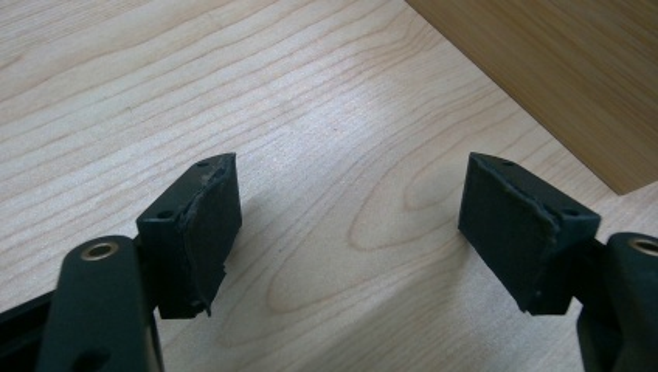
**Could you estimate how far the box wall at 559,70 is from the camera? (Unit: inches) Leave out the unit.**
4.1

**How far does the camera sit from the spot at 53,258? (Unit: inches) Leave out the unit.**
3.8

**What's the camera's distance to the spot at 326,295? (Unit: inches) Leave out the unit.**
3.8

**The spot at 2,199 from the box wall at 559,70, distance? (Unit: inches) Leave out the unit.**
7.0

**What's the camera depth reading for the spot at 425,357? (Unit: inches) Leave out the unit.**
3.5

